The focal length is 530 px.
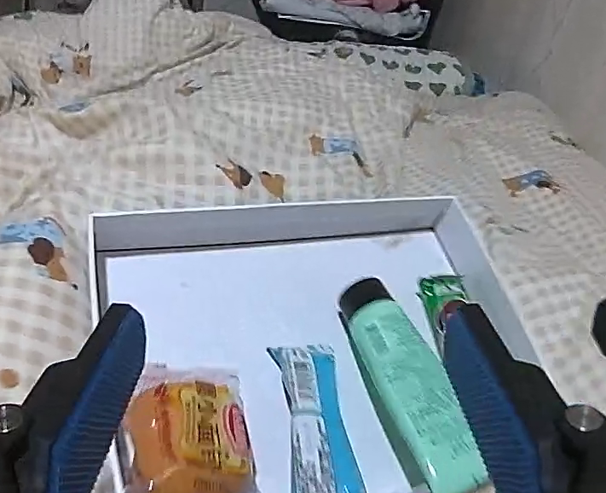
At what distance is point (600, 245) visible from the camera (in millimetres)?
520

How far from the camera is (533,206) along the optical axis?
0.57 metres

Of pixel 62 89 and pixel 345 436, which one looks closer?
pixel 345 436

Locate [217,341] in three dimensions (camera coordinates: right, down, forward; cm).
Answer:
(-5.1, 5.8, 31.2)

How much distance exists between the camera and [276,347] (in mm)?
315

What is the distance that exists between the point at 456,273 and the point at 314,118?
0.814 feet

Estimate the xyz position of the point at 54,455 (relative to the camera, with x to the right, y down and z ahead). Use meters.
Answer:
(-0.040, 0.036, 0.075)

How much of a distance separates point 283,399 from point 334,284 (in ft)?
0.31

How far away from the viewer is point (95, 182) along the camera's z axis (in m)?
0.34

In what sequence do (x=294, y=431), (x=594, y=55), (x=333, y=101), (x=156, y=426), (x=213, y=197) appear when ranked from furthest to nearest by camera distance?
1. (x=594, y=55)
2. (x=333, y=101)
3. (x=213, y=197)
4. (x=294, y=431)
5. (x=156, y=426)

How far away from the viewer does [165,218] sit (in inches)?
12.50

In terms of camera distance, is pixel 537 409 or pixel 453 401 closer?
pixel 537 409

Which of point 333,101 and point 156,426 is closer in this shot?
point 156,426

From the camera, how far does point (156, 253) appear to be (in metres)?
0.34

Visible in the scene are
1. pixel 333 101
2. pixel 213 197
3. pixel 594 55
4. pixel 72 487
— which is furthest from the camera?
pixel 594 55

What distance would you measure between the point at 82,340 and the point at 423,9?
4.258ft

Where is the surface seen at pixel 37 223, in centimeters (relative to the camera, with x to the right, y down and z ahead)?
(-16.6, -1.1, 29.8)

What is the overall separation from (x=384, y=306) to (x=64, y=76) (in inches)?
21.58

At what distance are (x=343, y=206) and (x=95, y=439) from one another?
293 mm

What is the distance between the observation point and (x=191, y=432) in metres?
0.23

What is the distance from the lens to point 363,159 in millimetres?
558

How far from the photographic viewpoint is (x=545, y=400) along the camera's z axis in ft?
0.28

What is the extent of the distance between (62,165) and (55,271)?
0.13 meters
